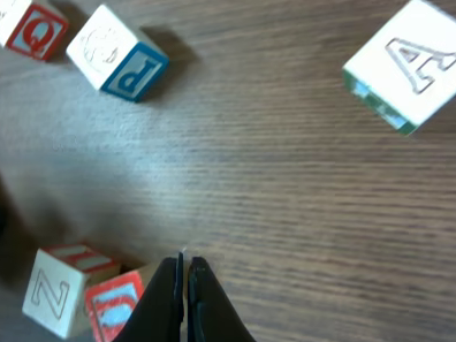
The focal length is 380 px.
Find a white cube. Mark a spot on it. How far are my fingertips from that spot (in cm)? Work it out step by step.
Where the fingertips would meet: pixel (183, 274), depth ~ 9.5 cm
White cube: pixel (24, 23), depth ~ 19.9 cm
Ahead = object depth - fingertip depth = 19.9 - 9.5 = 10.4 cm
Right of the fingertips ~ -8.5 cm
Down from the fingertips ~ -9.5 cm
Straight-line distance = sqrt(ahead**2 + right**2 + down**2) = sqrt(10.4**2 + (-8.5)**2 + (-9.5)**2) = 16.5 cm
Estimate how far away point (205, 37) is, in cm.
18.1
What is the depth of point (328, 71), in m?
0.154
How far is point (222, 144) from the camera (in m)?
0.171
